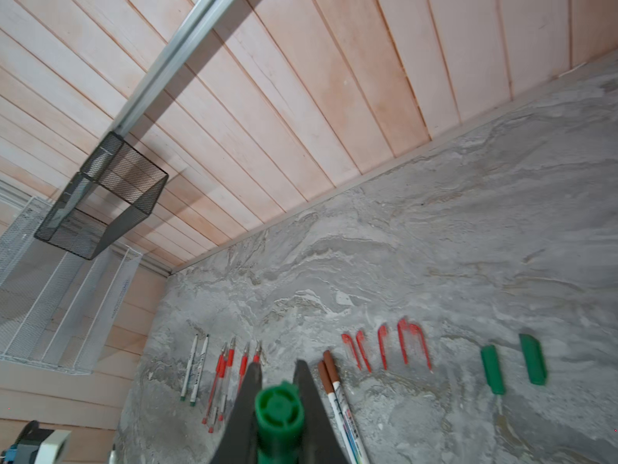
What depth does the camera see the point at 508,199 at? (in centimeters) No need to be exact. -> 37 cm or so.
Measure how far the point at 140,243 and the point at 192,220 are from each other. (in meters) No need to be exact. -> Close to 0.26 m.
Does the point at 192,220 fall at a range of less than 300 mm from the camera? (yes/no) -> no
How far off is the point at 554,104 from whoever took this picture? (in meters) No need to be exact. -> Maybe 0.40 m.
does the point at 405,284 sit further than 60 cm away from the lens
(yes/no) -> no
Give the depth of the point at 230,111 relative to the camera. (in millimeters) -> It's roughly 475 mm from the lens.
